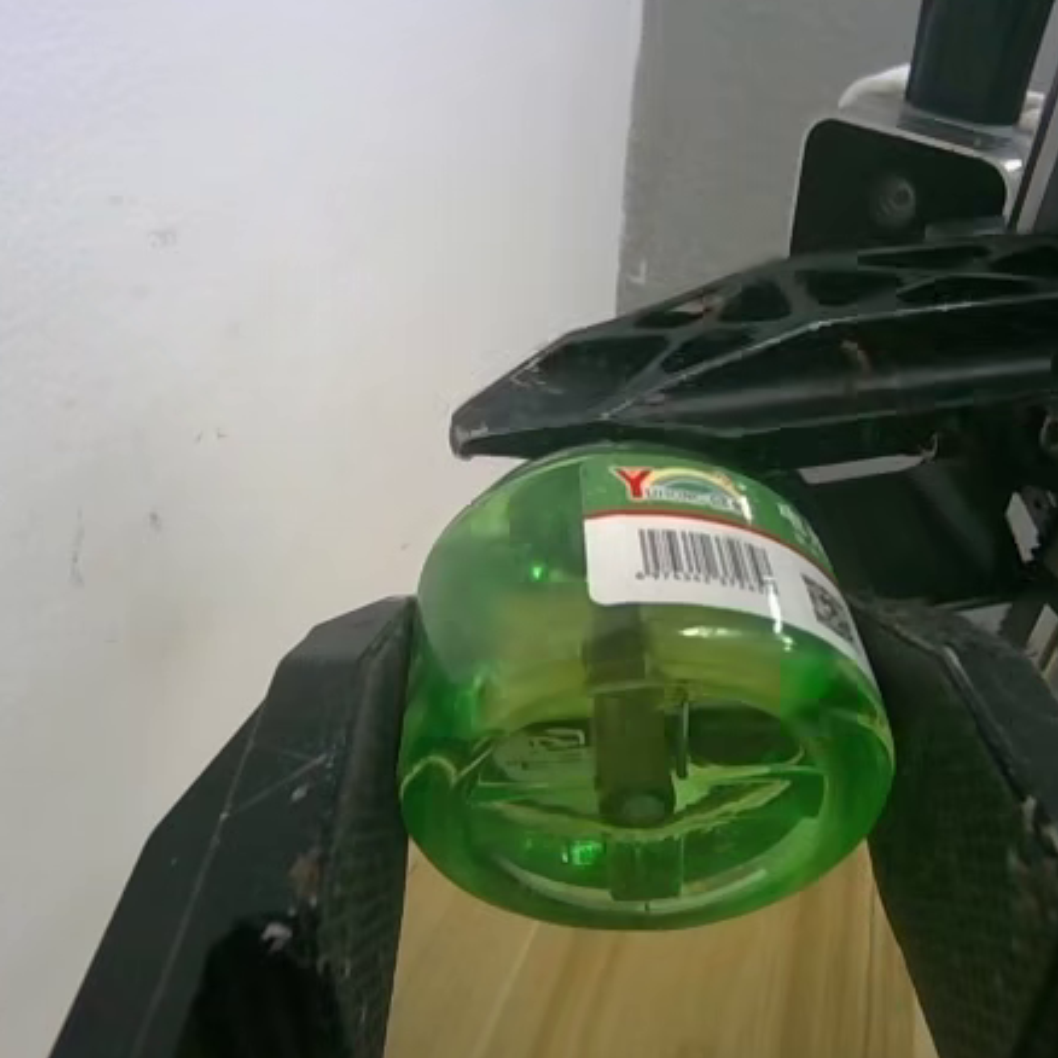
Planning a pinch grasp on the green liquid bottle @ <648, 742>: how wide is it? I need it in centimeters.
Something like 3.8 centimeters.
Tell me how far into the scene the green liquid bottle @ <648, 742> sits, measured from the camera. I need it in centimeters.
About 7.6 centimeters from the camera.
